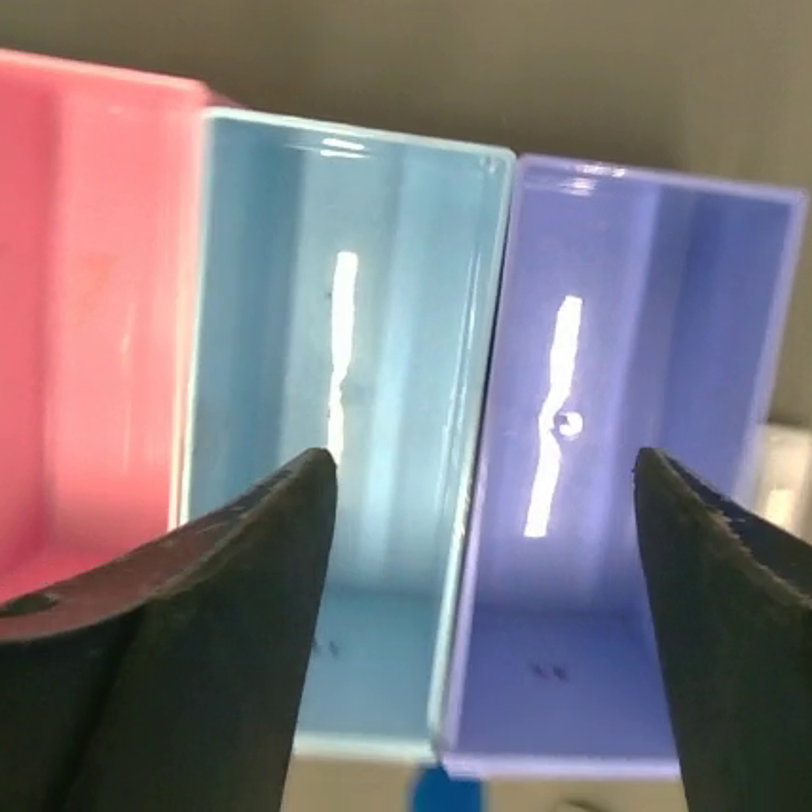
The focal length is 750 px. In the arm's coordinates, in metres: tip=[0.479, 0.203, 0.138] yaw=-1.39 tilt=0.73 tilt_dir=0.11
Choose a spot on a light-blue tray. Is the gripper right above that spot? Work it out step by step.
Light-blue tray: pixel (353, 241)
Where the gripper would land: (475, 413)
Error right in the picture ≈ -0.038 m
Error up in the picture ≈ 0.046 m
Picture right, in the arm's axes = (cos(yaw), sin(yaw)) = (cos(-1.39), sin(-1.39)) = (0.180, -0.984)
Picture up, in the arm's axes = (-sin(yaw), cos(yaw)) = (0.984, 0.180)
Move = error right * picture right + error up * picture up = -0.038 * (0.180, -0.984) + 0.046 * (0.984, 0.180) = (0.038, 0.046) m
New position = tip + move = (0.479, 0.203) + (0.038, 0.046) = (0.517, 0.249) m
Length of the move = sqrt(0.038^2 + 0.046^2) = 0.060 m
Lined up (within 0.02 m)? 0.060 >= 0.02, so no
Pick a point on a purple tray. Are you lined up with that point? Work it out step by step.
Purple tray: pixel (647, 279)
Where the gripper would land: (475, 413)
Error right in the picture ≈ 0.060 m
Error up in the picture ≈ 0.034 m
Picture right, in the arm's axes = (cos(yaw), sin(yaw)) = (cos(-1.39), sin(-1.39)) = (0.180, -0.984)
Picture up, in the arm's axes = (-sin(yaw), cos(yaw)) = (0.984, 0.180)
Move = error right * picture right + error up * picture up = 0.060 * (0.180, -0.984) + 0.034 * (0.984, 0.180) = (0.044, -0.053) m
New position = tip + move = (0.479, 0.203) + (0.044, -0.053) = (0.523, 0.150) m
Length of the move = sqrt(0.044^2 + (-0.053)^2) = 0.069 m
Lined up (within 0.02 m)? 0.069 >= 0.02, so no
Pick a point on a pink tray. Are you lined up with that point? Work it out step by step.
Pink tray: pixel (50, 171)
Where the gripper would land: (475, 413)
Error right in the picture ≈ -0.133 m
Error up in the picture ≈ 0.068 m
Picture right, in the arm's axes = (cos(yaw), sin(yaw)) = (cos(-1.39), sin(-1.39)) = (0.180, -0.984)
Picture up, in the arm's axes = (-sin(yaw), cos(yaw)) = (0.984, 0.180)
Move = error right * picture right + error up * picture up = -0.133 * (0.180, -0.984) + 0.068 * (0.984, 0.180) = (0.043, 0.143) m
New position = tip + move = (0.479, 0.203) + (0.043, 0.143) = (0.522, 0.346) m
Length of the move = sqrt(0.043^2 + 0.143^2) = 0.149 m
Lined up (within 0.02 m)? 0.149 >= 0.02, so no
